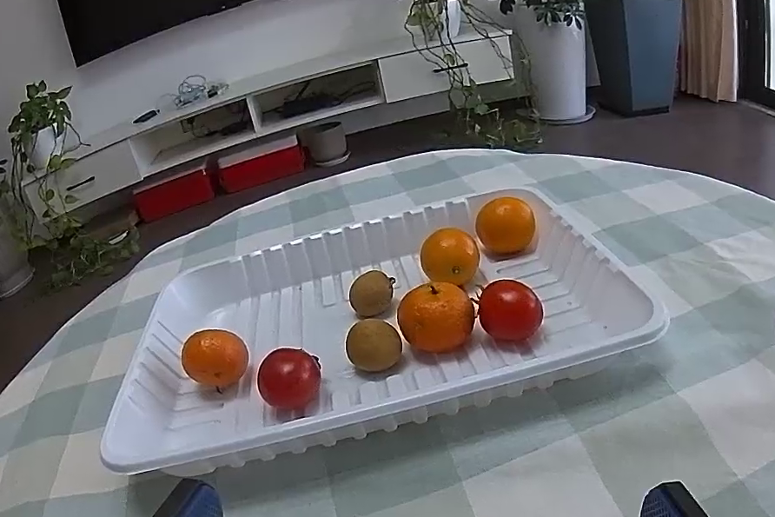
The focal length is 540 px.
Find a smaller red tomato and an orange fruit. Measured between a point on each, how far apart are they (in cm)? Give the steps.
Smaller red tomato: at (512, 311), depth: about 25.5 cm
Orange fruit: at (434, 315), depth: about 25.5 cm
Difference in the image plane: about 3.7 cm
Depth difference = 25.5 - 25.5 = 0.0 cm
Straight-line distance = sqrt(difference in the image plane^2 + depth difference^2) = sqrt(3.7^2 + 0.0^2) = 3.7 cm
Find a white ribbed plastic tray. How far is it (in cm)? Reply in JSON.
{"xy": [280, 295], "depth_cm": 34.8}
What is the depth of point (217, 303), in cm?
34.8
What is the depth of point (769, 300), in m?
0.260
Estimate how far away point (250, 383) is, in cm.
27.5
